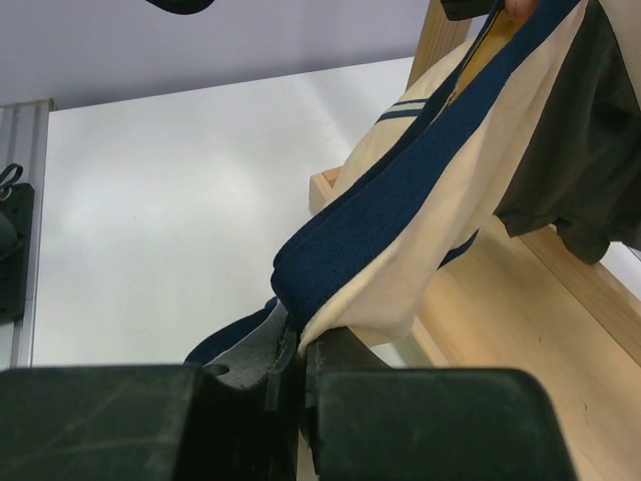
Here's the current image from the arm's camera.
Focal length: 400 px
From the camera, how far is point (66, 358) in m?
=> The range from the camera to point (66, 358) is 0.387 metres.
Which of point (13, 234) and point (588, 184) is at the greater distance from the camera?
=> Checking point (13, 234) against point (588, 184), the farther from the camera turns out to be point (13, 234).
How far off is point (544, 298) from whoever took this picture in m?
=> The camera sees point (544, 298) at a depth of 0.452 metres.
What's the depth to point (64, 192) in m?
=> Seen from the camera, point (64, 192) lies at a depth of 0.511 metres.
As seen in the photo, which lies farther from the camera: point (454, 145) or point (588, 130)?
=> Given point (454, 145) and point (588, 130), the farther one from the lens is point (588, 130).
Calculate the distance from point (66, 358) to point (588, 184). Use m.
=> Point (588, 184) lies at a distance from point (66, 358) of about 0.518 metres.
